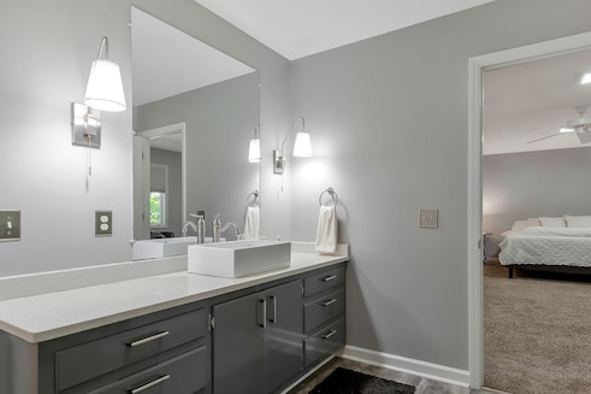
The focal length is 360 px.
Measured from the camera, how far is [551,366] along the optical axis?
8.02 ft

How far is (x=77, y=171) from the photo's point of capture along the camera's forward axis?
1.68 m

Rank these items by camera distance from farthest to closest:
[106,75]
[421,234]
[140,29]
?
[421,234] → [140,29] → [106,75]

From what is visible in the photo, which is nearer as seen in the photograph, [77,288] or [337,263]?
[77,288]

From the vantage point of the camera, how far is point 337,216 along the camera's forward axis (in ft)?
9.14

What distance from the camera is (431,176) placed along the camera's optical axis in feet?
7.85

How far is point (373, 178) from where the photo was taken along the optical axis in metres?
2.63

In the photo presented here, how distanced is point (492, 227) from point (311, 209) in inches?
266

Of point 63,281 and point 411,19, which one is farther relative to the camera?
point 411,19

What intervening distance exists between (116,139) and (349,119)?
1.64 m

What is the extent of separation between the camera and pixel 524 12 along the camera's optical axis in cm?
212

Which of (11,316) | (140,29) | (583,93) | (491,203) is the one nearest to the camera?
(11,316)

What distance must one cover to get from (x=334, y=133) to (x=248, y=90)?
28.5 inches

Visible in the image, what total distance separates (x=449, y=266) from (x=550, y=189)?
6.81 metres

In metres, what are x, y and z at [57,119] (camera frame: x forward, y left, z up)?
(1.64, 1.04, 0.33)

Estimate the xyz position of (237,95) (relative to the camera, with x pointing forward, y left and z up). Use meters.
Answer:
(2.66, 0.41, 0.73)

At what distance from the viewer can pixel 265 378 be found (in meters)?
1.84

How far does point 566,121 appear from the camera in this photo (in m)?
5.27

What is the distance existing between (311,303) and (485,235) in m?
6.41

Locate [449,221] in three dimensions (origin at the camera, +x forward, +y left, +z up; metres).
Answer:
(2.30, -1.02, -0.16)

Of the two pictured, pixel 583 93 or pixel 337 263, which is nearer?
pixel 337 263

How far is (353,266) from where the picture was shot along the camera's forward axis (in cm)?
271

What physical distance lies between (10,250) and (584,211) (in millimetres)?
9031
